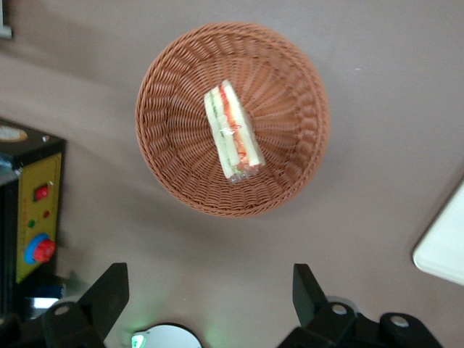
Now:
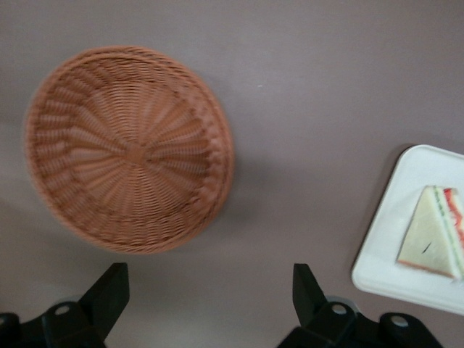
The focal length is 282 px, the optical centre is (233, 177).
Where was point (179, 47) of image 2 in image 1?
[284, 25]
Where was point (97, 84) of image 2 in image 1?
[204, 57]
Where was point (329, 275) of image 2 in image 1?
[390, 254]
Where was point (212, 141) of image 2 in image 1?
[304, 120]
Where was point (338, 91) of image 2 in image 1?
[436, 79]
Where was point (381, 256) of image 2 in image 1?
[446, 242]
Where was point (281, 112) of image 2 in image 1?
[374, 97]
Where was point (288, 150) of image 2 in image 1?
[374, 134]
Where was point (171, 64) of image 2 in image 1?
[283, 44]
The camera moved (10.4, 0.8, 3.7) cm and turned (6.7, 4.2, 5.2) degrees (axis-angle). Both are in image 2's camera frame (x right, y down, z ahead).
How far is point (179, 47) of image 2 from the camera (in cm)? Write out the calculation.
In image 1: (284, 25)
Lens distortion: small
With the camera's turn undone = (284, 25) rotated by (-6.7, -4.2, -5.2) degrees = (249, 63)
Disparity in x = 249 − 179 = 70 px
Pixels from centre = 249 − 233 = 16 px
Depth = (focal length × move right − pixels from centre × move ahead) / disparity = (282 × 10.4 − 16 × 3.7) / 70 = (2932.8 − 59.2) / 70 = 2873.6 / 70 = 41.1 cm
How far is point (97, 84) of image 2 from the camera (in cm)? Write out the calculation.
In image 1: (204, 57)
Lens distortion: small
With the camera's turn undone = (204, 57) rotated by (-6.7, -4.2, -5.2) degrees = (176, 97)
Disparity in x = 176 − 97 = 79 px
Pixels from centre = 176 − 233 = -57 px
Depth = (focal length × move right − pixels from centre × move ahead) / disparity = (282 × 10.4 − (-57) × 3.7) / 79 = (2932.8 − (-210.9)) / 79 = 3143.7 / 79 = 39.8 cm
